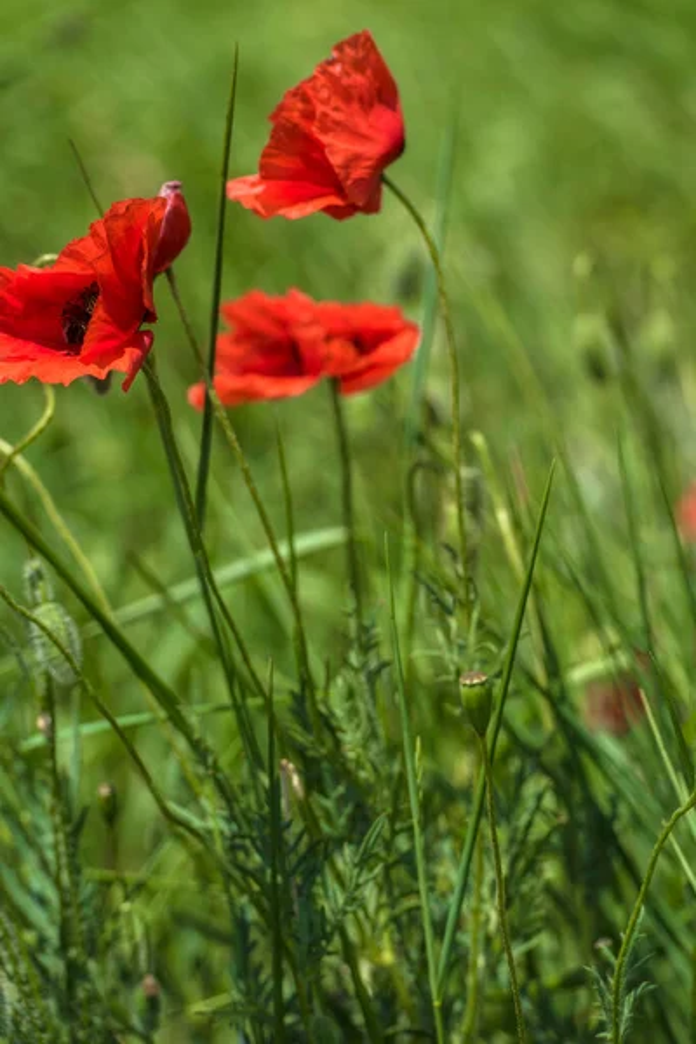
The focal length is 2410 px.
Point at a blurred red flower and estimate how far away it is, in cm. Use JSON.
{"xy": [305, 347], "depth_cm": 72.1}
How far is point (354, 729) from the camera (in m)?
0.679
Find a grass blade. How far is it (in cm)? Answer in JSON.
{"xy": [495, 738], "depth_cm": 61.2}
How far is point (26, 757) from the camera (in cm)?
78.8
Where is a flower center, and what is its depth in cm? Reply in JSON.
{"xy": [79, 315], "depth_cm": 64.2}
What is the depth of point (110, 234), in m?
0.604
